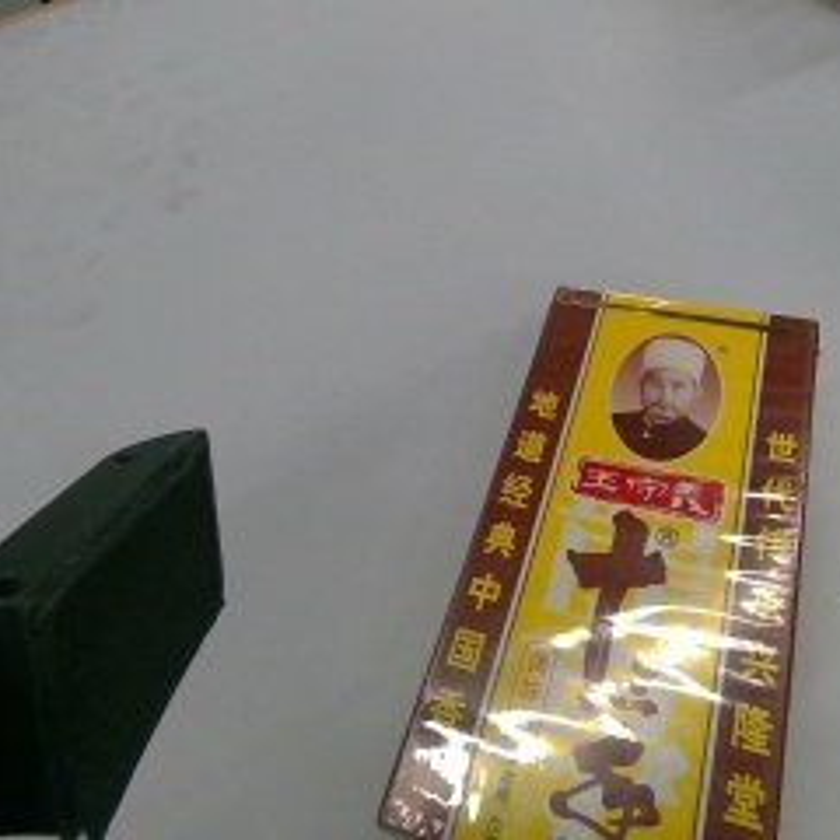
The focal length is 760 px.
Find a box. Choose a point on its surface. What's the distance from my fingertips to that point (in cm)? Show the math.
Where the fingertips would meet: pixel (524, 470), depth ≈ 11.4 cm
Box: pixel (600, 726), depth ≈ 12.2 cm
Ahead = object depth - fingertip depth = 12.2 - 11.4 = 0.8 cm
Right of the fingertips ≈ 1.3 cm
Down from the fingertips ≈ 4.2 cm
Distance = sqrt(ahead^2 + right^2 + down^2) = sqrt(0.8^2 + 1.3^2 + 4.2^2) = 4.5 cm
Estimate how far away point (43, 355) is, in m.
0.221
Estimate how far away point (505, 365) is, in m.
0.198
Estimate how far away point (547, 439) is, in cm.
15.5
